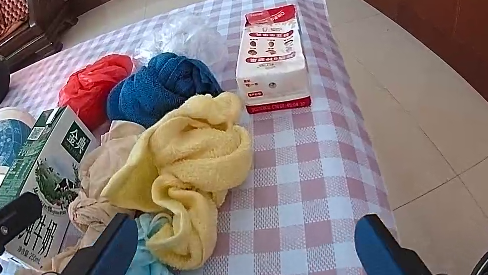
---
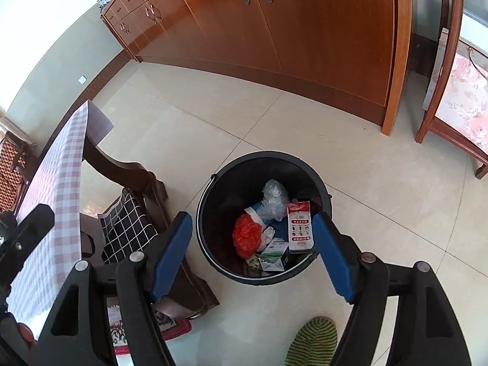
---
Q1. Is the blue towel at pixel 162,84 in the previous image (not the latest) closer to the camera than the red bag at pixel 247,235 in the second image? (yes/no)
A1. yes

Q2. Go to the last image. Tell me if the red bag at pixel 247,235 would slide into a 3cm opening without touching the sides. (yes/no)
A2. no

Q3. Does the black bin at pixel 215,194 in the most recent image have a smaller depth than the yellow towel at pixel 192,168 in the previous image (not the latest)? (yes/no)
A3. no

